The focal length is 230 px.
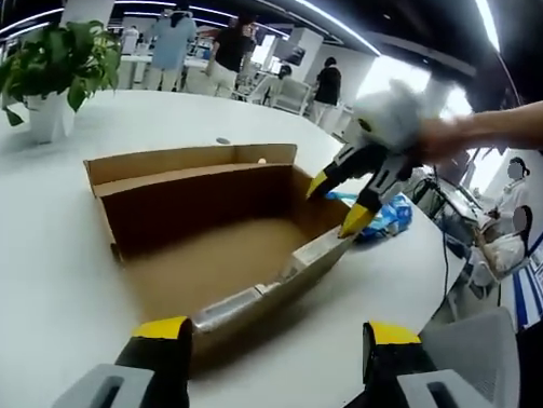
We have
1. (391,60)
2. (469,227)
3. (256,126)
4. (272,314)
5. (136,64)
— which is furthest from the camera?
(391,60)

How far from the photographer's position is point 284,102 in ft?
10.100

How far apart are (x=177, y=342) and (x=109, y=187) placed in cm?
29.9

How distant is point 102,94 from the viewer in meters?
0.658

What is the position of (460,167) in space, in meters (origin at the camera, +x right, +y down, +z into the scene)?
(0.992, -0.210, 0.884)

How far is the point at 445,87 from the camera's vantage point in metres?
2.948

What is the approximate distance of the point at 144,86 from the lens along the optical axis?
234.4 cm

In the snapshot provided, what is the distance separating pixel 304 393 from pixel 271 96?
330.8 centimetres

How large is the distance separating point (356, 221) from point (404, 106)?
0.480 feet

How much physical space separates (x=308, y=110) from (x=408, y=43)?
2460 mm

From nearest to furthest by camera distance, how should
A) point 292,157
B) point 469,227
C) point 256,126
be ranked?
point 292,157 → point 256,126 → point 469,227

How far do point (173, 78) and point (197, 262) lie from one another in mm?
2704

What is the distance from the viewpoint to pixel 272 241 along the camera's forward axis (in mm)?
331

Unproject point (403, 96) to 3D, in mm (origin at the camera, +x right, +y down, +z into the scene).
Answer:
(145, -122, 202)

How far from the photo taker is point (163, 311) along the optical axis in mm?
190

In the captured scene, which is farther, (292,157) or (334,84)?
(334,84)

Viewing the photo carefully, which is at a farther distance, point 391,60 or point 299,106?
point 391,60

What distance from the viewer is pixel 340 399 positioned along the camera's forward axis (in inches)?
6.44

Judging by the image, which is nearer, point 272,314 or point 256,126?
point 272,314

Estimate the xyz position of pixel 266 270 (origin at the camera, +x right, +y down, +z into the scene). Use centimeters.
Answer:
(-0.7, 8.5, 28.2)

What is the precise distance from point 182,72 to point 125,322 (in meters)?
3.032

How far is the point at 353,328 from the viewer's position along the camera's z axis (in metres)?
0.249

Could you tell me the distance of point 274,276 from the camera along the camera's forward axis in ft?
0.912
